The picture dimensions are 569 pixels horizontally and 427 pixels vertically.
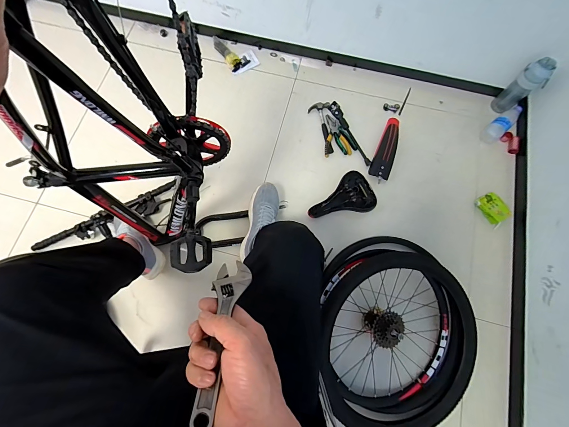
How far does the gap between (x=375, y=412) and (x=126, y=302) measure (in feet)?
2.843

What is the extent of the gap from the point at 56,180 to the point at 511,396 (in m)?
1.336

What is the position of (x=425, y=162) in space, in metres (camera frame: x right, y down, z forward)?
(0.541, -0.197, 1.066)

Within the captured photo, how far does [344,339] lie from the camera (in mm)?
857

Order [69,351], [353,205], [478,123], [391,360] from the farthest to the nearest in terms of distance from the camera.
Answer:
[478,123] > [353,205] > [391,360] > [69,351]

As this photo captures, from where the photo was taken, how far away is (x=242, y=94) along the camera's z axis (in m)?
1.182

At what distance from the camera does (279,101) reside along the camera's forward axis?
45.68 inches

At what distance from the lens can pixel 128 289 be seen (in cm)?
95.7

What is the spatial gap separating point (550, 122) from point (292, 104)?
2.934ft

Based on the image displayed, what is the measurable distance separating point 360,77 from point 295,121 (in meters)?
0.347

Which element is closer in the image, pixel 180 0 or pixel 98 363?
pixel 98 363

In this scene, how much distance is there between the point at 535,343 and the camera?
85.3 centimetres

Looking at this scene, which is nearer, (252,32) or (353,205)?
(353,205)

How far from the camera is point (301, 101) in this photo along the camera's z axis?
1143 millimetres

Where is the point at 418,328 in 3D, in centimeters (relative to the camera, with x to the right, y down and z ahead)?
(43.6, 37.2, 90.4)

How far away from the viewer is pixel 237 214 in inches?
40.47

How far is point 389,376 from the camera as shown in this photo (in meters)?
0.848

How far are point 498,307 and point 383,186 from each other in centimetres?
57.4

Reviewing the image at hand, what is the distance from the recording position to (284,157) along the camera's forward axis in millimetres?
1089

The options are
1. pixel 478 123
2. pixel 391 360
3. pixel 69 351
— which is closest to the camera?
pixel 69 351

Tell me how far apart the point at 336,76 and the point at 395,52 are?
239 mm

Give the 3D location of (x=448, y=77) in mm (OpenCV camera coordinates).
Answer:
(652, -542, 1106)
